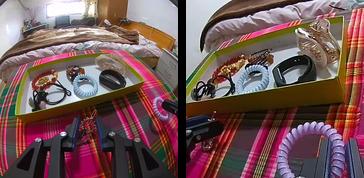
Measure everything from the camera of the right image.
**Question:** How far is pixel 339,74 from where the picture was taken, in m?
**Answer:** Roughly 0.171 m.

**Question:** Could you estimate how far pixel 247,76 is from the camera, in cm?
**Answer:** Pixel 247,76 sits about 29.2 cm away.

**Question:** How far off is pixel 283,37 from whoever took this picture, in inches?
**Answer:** About 12.7 in.

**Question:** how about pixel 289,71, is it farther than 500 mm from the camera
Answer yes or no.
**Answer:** no

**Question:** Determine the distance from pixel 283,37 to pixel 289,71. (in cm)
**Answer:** About 8.6 cm apart.

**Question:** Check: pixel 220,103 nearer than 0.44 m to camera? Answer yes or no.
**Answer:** yes

